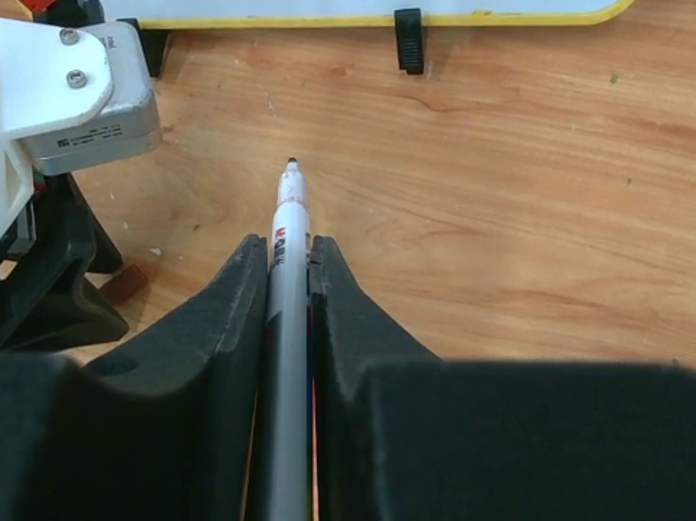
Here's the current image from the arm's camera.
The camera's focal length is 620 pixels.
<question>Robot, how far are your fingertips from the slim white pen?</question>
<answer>approx 0.062 meters</answer>
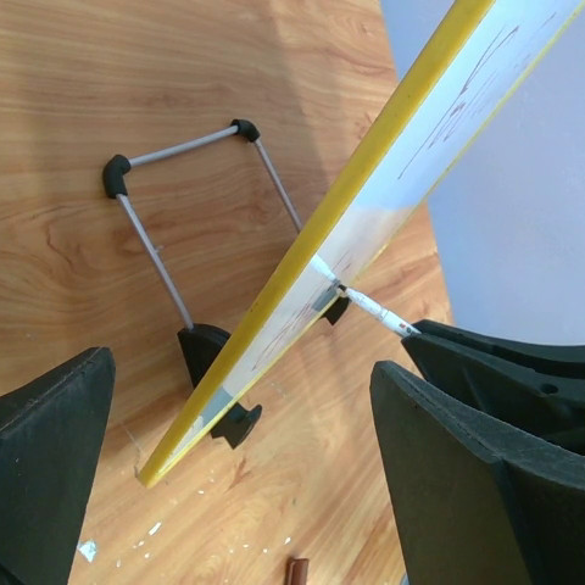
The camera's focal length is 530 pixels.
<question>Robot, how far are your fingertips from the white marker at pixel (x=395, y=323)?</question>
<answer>approx 0.198 meters</answer>
